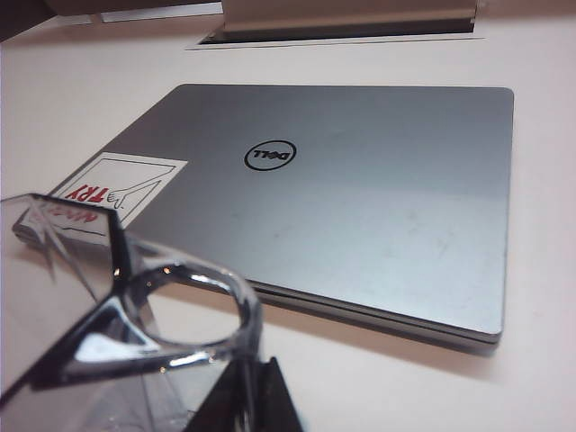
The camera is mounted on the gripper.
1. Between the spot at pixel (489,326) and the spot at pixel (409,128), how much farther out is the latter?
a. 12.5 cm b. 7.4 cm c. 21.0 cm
a
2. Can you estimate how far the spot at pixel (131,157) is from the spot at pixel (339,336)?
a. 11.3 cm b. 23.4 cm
b
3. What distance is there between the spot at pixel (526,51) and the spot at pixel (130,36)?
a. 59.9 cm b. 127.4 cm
a
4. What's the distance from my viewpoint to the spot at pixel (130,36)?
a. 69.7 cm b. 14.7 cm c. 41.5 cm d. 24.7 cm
a
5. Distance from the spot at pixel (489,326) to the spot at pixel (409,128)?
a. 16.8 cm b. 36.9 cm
a
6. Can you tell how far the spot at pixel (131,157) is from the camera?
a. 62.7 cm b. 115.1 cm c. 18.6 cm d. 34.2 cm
d
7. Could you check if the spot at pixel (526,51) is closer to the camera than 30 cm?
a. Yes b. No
b
